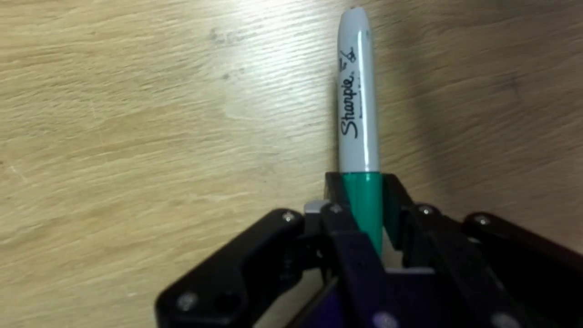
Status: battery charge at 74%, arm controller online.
Is the gap between the camera and the marker located at <360, 136> smaller than 7.8 cm?
no

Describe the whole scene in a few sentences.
A black gripper reaches in from the bottom of the view, with its jaws around the green end of a Sharpie marker. The marker's grey-white barrel points toward the top of the picture. Behind it is a brown wood-grain surface with a bright patch of reflected light near the top.

The green cap located at <365, 203> — depth?
It's 15.9 cm away.

Which is further off, pixel <463, 260> or pixel <160, 182>?
Pixel <160, 182>, it's more distant.

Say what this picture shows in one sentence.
The picture shows a black gripper with its jaws around the green end of a grey-white Sharpie marker, over a wood-grain surface.

Can you tell if the grey barrel located at <357, 90> is closer to the camera than pixel <186, 258>?
yes

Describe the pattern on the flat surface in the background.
The surface has a light brown wood grain pattern with streaks running across it.

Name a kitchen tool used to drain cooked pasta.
A colander

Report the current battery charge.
The battery charge is at 74%.

